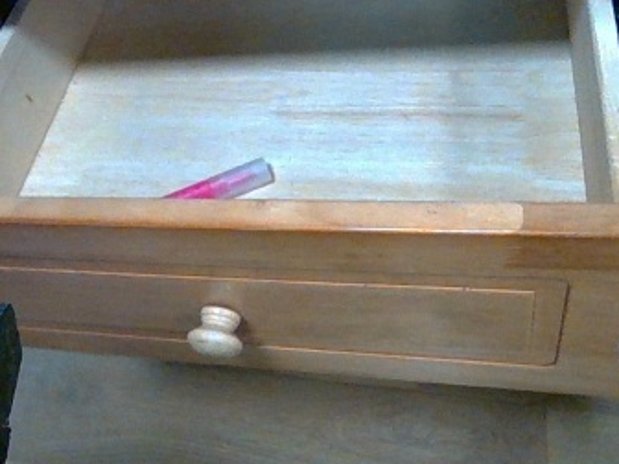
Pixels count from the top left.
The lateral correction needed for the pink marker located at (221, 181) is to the left.
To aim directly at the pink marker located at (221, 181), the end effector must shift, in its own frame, down.
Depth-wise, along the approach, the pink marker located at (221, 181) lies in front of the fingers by 29.3 cm.
